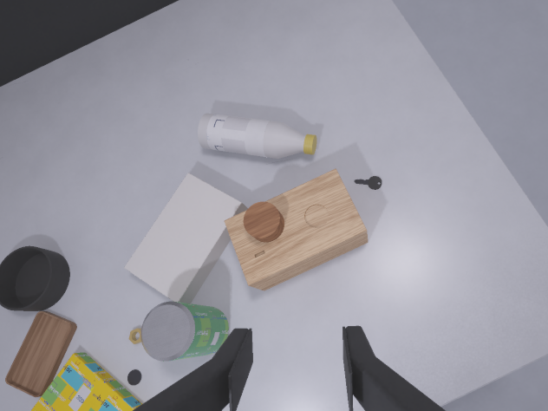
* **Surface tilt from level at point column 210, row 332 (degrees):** 90
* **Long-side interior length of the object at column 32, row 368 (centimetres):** 10.3
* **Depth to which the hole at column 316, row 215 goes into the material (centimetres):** 0.4
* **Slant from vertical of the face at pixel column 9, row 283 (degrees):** 1
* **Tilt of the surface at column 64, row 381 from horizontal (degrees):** 0
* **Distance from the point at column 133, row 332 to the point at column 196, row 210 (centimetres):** 19.7
